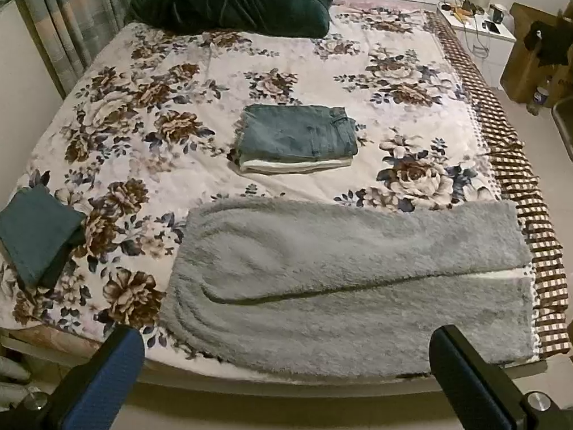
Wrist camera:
Operator: Would the gripper need to open less wide for the folded blue denim jeans located at 299,132 than for the fluffy grey fleece pants located at 350,277?
Robot: yes
Operator: Comparing the folded blue denim jeans located at 299,132 with the fluffy grey fleece pants located at 350,277, is it an error to call the folded blue denim jeans located at 299,132 the smaller one?
Robot: no
